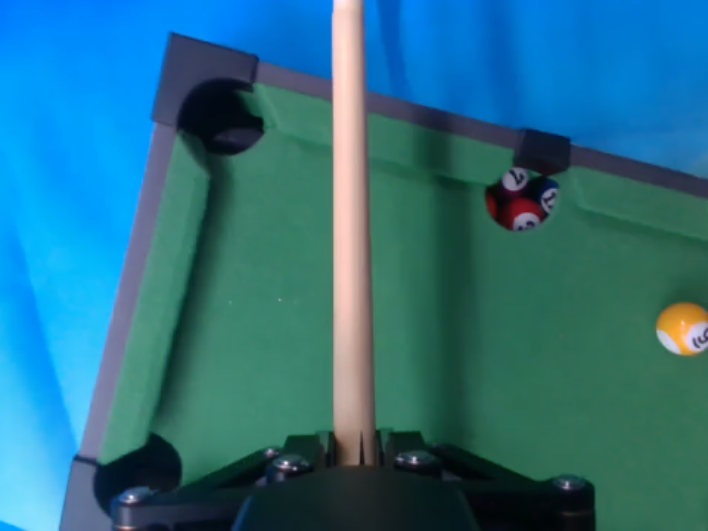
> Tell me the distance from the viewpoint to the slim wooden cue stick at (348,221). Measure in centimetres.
18.5 centimetres
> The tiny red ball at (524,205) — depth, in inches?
13.8 inches
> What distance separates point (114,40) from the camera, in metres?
0.353 metres
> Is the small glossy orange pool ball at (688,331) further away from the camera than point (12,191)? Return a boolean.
false
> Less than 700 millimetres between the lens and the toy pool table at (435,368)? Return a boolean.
true
